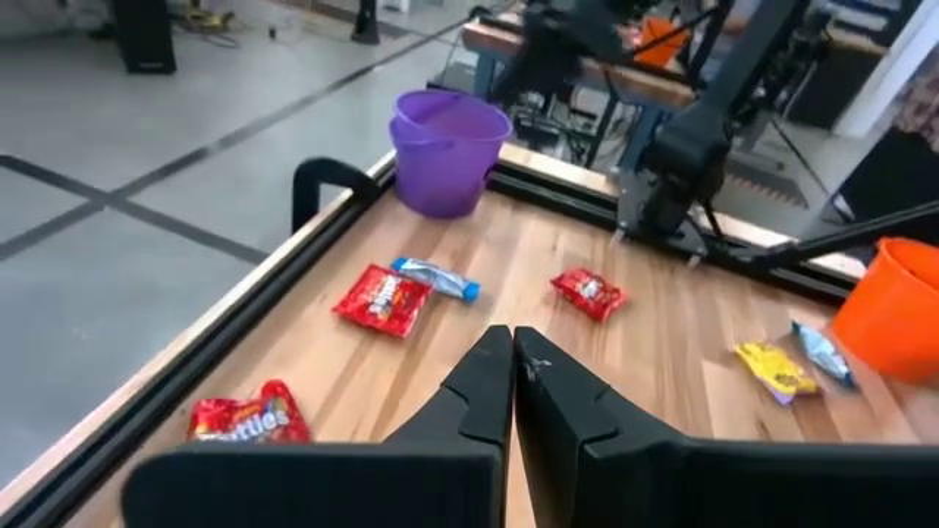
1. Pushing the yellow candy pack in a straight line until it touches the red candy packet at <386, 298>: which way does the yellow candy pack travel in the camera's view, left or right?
left
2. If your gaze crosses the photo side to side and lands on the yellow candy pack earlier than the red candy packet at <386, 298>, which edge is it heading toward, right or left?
left
